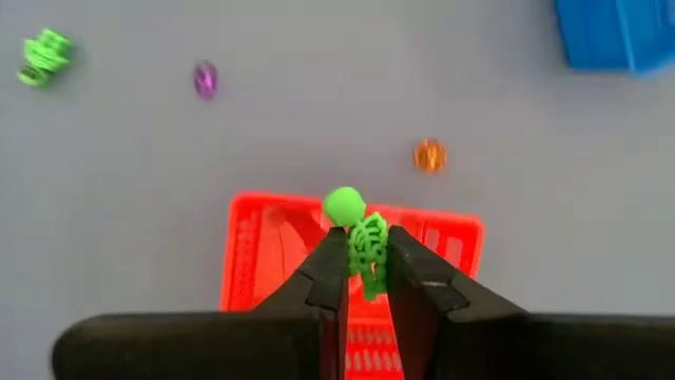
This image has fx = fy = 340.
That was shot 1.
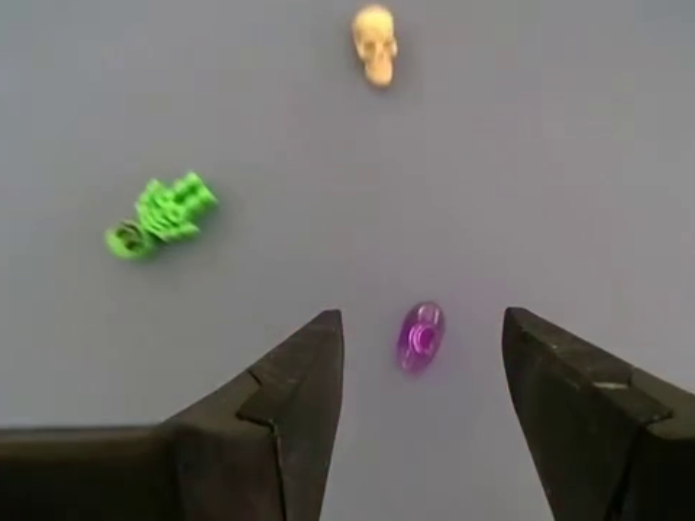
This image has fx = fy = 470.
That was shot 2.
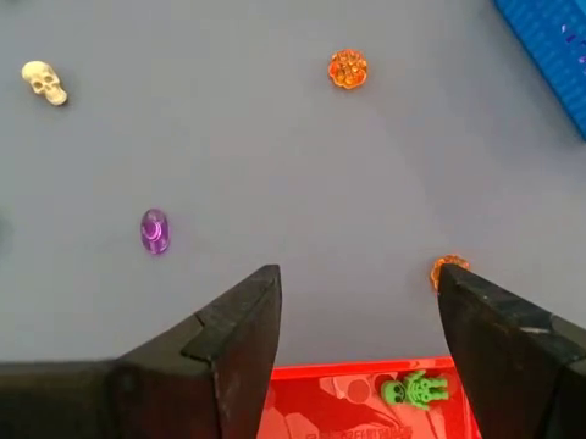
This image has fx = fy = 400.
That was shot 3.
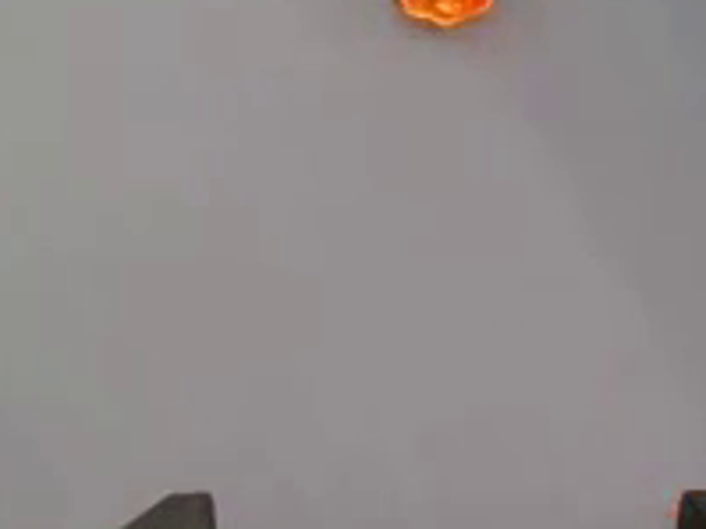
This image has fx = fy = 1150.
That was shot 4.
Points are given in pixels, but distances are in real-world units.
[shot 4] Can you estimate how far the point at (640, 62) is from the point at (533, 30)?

2.5 cm.

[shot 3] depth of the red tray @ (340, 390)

20.8 cm.

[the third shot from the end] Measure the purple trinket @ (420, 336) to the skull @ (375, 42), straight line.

10.1 cm.

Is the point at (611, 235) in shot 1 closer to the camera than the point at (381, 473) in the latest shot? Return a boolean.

False

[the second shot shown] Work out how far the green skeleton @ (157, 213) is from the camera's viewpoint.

15.3 cm.

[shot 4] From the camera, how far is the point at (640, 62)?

26.2 cm.

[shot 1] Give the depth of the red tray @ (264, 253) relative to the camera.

24.6 cm.

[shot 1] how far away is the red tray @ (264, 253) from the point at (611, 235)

30.1 cm.

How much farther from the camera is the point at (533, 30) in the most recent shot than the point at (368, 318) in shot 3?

4.0 cm.

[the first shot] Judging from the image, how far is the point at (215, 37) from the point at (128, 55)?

5.7 cm.

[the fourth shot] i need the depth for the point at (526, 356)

23.9 cm.

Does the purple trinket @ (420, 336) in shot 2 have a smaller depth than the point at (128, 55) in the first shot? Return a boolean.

True

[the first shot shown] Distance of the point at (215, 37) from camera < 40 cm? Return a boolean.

True

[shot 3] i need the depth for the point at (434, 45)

25.7 cm.

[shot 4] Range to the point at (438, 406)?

23.4 cm.

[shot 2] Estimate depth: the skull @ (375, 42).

16.0 cm.

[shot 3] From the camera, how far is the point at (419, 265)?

22.9 cm.

